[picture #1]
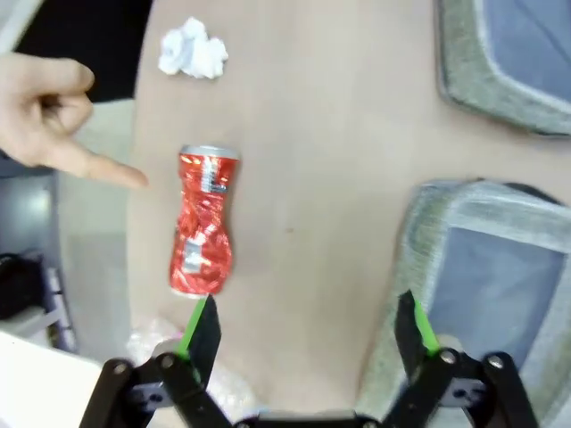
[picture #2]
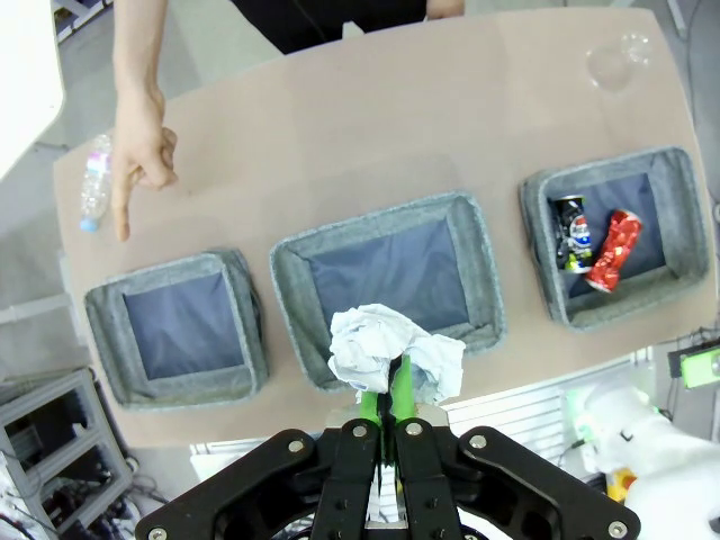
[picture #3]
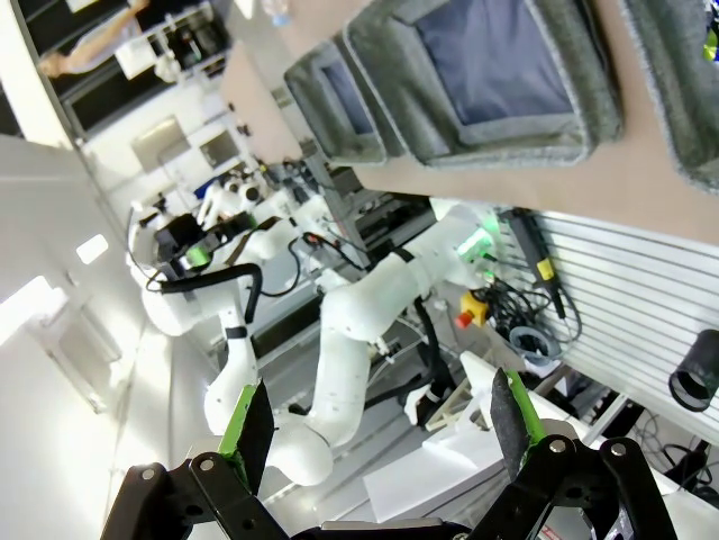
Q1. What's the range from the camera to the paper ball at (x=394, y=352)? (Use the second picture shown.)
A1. around 5.4 inches

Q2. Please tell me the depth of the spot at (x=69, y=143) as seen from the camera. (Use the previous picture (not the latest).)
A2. around 60.5 inches

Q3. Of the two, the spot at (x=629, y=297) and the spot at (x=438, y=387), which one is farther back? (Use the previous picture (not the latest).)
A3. the spot at (x=629, y=297)

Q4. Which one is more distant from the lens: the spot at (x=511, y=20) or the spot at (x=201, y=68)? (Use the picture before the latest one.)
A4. the spot at (x=201, y=68)

